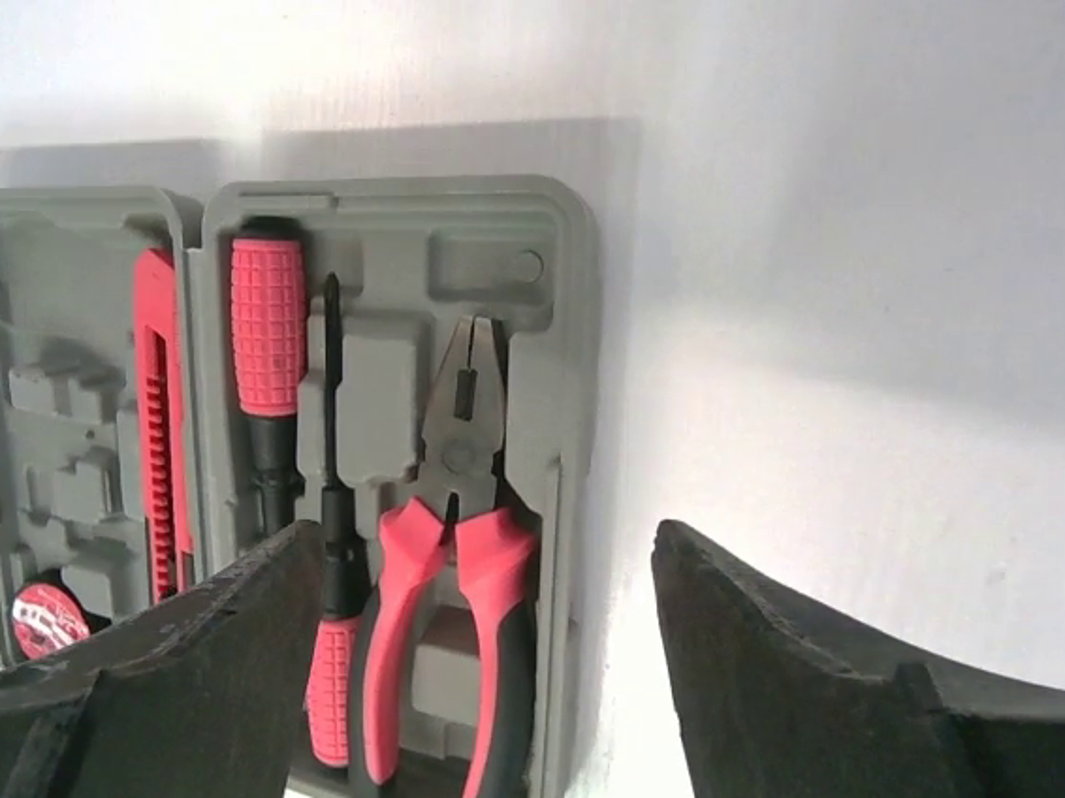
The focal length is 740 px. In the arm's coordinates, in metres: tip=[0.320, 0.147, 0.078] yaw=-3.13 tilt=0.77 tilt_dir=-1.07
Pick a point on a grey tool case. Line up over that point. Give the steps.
Grey tool case: at (36, 446)
Where the gripper would land: (566, 477)
Offset right in the picture ≈ -0.224 m
Offset up in the picture ≈ -0.014 m (measured parallel to the ground, though from here the point appears above the landing spot)
Picture right, in the arm's axes = (cos(yaw), sin(yaw)) = (cos(-3.13), sin(-3.13)) = (-1.000, -0.012)
Picture up, in the arm's axes = (-sin(yaw), cos(yaw)) = (0.012, -1.000)
Move = offset right × picture right + offset up × picture up = -0.224 × (-1.000, -0.012) + (-0.014) × (0.012, -1.000) = (0.224, 0.017) m
Goal = tip + move = (0.320, 0.147) + (0.224, 0.017) = (0.544, 0.164) m
Distance to move = √(0.224² + 0.017²) = 0.225 m
Lined up to begin with (within 0.02 m)? 0.225 ≥ 0.02, so no
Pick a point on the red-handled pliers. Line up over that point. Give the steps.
Red-handled pliers: at (463, 414)
Where the gripper would land: (566, 477)
Offset right in the picture ≈ -0.030 m
Offset up in the picture ≈ 0.014 m
Picture right, in the arm's axes = (cos(yaw), sin(yaw)) = (cos(-3.13), sin(-3.13)) = (-1.000, -0.012)
Picture up, in the arm's axes = (-sin(yaw), cos(yaw)) = (0.012, -1.000)
Move = offset right × picture right + offset up × picture up = -0.030 × (-1.000, -0.012) + 0.014 × (0.012, -1.000) = (0.030, -0.014) m
Goal = tip + move = (0.320, 0.147) + (0.030, -0.014) = (0.350, 0.133) m
Distance to move = √(0.030² + (-0.014)²) = 0.033 m
Lined up to begin with (within 0.02 m)? 0.033 ≥ 0.02, so no
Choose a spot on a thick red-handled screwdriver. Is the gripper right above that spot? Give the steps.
Thick red-handled screwdriver: at (268, 258)
Where the gripper would land: (566, 477)
Offset right in the picture ≈ -0.093 m
Offset up in the picture ≈ 0.056 m
Picture right, in the arm's axes = (cos(yaw), sin(yaw)) = (cos(-3.13), sin(-3.13)) = (-1.000, -0.012)
Picture up, in the arm's axes = (-sin(yaw), cos(yaw)) = (0.012, -1.000)
Move = offset right × picture right + offset up × picture up = -0.093 × (-1.000, -0.012) + 0.056 × (0.012, -1.000) = (0.094, -0.055) m
Goal = tip + move = (0.320, 0.147) + (0.094, -0.055) = (0.414, 0.092) m
Distance to move = √(0.094² + (-0.055)²) = 0.109 m
Lined up (within 0.02 m)? 0.109 ≥ 0.02, so no
